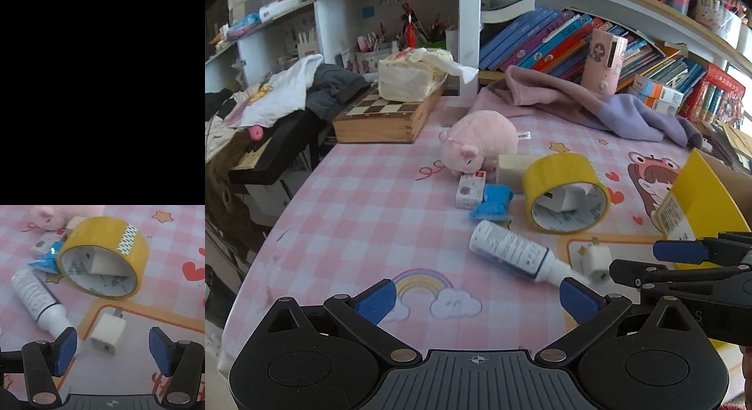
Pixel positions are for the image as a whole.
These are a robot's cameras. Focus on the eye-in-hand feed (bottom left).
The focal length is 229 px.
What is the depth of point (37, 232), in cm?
35.4
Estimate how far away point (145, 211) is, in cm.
37.7
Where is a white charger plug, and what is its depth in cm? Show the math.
Location: (108, 333)
Edge pixels: (95, 322), (123, 336)
Apparent size = √((123 - 95)² + (336 - 322)²) = 31 px
Physical size ≈ 2.9 cm
Distance from the camera = focal length × physical size / apparent size = 229 × 2.9 / 31 = 21.4 cm
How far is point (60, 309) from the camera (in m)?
0.221
